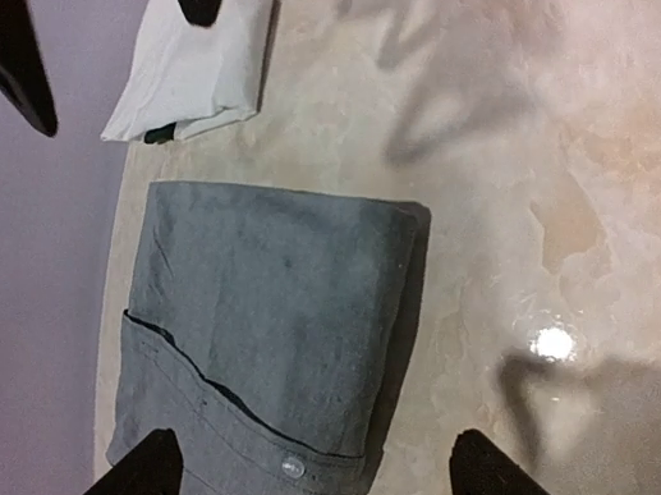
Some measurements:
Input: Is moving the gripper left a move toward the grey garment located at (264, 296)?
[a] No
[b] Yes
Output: b
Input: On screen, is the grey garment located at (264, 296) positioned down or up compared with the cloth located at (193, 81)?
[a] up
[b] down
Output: b
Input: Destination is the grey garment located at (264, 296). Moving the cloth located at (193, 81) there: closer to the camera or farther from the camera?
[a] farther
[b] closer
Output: b
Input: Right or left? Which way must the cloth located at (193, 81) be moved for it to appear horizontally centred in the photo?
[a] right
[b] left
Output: a
